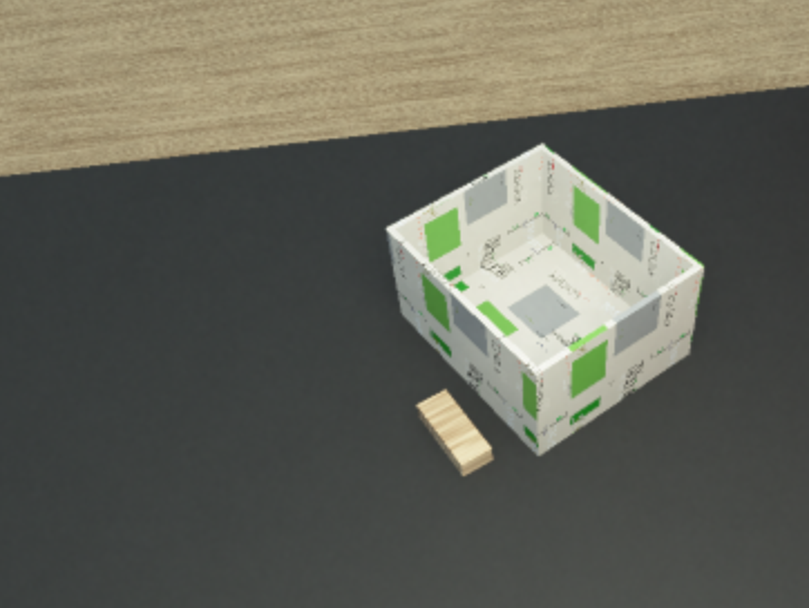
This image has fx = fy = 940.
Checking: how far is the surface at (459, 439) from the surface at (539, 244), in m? 0.337
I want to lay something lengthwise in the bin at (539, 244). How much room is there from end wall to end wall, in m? 0.263
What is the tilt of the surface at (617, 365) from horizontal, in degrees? 90
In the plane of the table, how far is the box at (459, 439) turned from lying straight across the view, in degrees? 61
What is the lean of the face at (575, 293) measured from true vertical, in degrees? 90
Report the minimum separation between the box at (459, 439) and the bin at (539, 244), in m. 0.035
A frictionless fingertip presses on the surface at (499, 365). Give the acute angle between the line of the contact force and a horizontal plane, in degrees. 0
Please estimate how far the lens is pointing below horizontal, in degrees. 47
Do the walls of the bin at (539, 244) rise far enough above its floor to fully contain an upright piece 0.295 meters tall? no
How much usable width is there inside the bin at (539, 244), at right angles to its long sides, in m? 0.220
